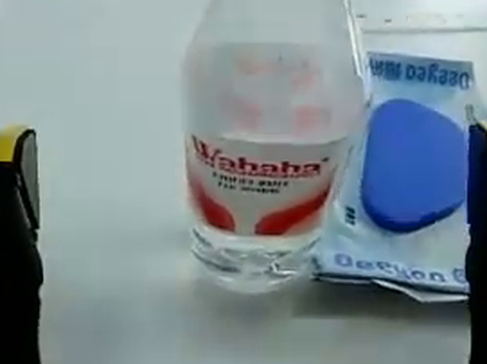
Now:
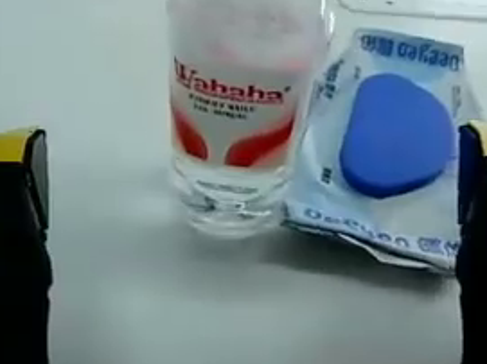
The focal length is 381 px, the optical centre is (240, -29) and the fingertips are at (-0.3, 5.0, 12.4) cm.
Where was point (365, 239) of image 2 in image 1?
[401, 281]
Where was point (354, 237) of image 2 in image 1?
[390, 281]
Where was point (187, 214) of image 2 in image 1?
[210, 272]
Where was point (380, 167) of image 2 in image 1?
[404, 200]
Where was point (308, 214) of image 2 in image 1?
[338, 261]
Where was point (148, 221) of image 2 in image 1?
[168, 282]
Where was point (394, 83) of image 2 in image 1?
[406, 108]
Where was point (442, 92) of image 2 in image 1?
[456, 112]
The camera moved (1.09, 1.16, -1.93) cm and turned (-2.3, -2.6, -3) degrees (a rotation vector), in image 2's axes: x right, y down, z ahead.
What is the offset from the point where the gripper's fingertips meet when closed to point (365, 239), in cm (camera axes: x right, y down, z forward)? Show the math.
Match in image 1: (401, 281)
Lens distortion: too large to triangulate
Estimated depth ≈ 13.5 cm
Right of the camera ≈ 5.7 cm
Down from the camera ≈ 12.3 cm
Offset = (right, down, depth) - fingertips = (5.7, 12.3, 13.5) - (-0.3, 5.0, 12.4) = (6.0, 7.3, 1.1) cm
Would the fingertips close on that exact spot? no
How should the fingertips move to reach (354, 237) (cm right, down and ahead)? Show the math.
Match in image 1: (390, 281)
Lens distortion: too large to triangulate
Estimated depth ≈ 13.6 cm
Right of the camera ≈ 5.2 cm
Down from the camera ≈ 12.1 cm
Offset = (right, down, depth) - fingertips = (5.2, 12.1, 13.6) - (-0.3, 5.0, 12.4) = (5.5, 7.1, 1.2) cm
Would the fingertips close on that exact spot? no
